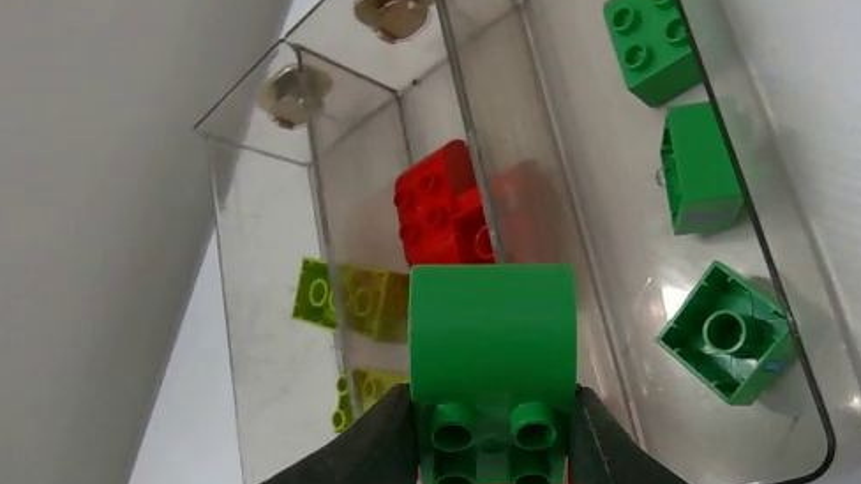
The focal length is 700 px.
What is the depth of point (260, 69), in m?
0.31
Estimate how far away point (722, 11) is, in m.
0.24
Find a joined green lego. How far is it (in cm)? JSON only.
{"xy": [655, 55], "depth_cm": 23.5}
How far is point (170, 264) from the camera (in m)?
0.49
